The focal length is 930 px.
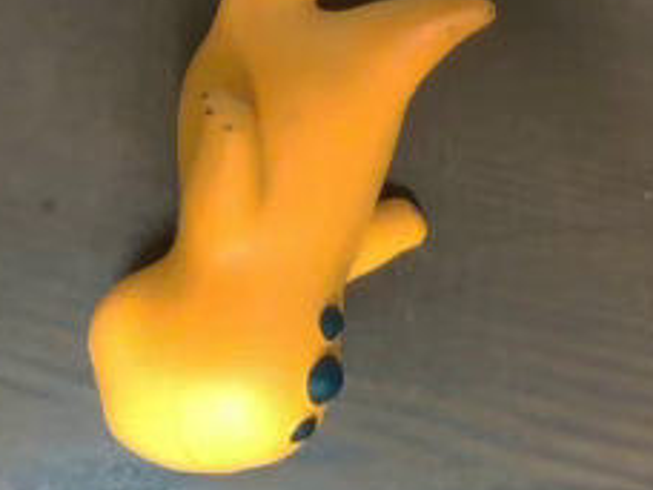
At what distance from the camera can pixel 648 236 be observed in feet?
1.013

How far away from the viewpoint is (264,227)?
232 millimetres

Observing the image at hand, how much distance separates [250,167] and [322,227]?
0.083ft

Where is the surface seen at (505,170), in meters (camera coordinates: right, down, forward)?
(0.059, -0.024, 0.306)

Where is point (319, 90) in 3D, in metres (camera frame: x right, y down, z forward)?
(-0.001, -0.038, 0.238)

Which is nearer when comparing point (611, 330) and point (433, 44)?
point (433, 44)

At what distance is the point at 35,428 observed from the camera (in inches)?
11.43

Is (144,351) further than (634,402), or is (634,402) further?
(634,402)

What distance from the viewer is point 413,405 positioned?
300 millimetres

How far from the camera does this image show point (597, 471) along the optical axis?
304 millimetres

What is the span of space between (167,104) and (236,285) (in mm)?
88

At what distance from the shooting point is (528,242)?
1.003ft

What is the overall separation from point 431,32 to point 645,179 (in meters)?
0.108

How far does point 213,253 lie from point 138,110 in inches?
3.30

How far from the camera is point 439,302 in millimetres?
302

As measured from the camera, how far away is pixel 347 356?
0.299m

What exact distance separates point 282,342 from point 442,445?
0.091m

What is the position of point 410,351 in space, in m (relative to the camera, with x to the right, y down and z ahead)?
(0.028, 0.035, 0.301)

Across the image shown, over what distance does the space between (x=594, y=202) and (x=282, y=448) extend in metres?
0.138

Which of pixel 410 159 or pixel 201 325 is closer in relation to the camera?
pixel 201 325

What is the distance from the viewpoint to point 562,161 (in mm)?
308
